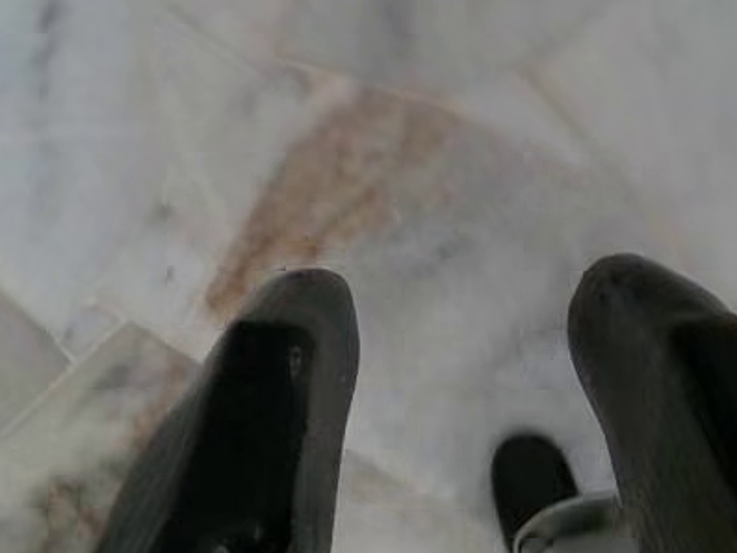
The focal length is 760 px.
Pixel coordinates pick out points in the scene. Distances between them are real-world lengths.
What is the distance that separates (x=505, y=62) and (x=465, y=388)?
306mm

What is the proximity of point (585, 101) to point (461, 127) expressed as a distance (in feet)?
0.385

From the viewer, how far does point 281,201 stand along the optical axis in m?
0.709

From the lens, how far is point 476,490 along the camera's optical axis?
0.655 m

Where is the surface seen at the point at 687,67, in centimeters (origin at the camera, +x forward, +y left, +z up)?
(66.8, -29.5, 19.3)

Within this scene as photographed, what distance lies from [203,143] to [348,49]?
168mm

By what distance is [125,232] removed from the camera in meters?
0.732

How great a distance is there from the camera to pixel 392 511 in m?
0.664

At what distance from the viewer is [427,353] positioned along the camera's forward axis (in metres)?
0.670

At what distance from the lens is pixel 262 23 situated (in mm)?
746

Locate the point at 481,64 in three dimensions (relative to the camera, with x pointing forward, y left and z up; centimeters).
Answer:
(69.6, -10.7, 20.1)

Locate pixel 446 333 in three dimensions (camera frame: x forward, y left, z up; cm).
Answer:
(67.0, -7.0, -5.1)

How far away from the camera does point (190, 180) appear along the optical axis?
2.387 feet

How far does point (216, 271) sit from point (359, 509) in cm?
25.2

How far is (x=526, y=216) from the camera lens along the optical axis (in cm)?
67.1

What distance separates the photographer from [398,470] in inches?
26.21

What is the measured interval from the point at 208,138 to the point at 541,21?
1.111ft

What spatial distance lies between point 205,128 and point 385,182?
18.8cm
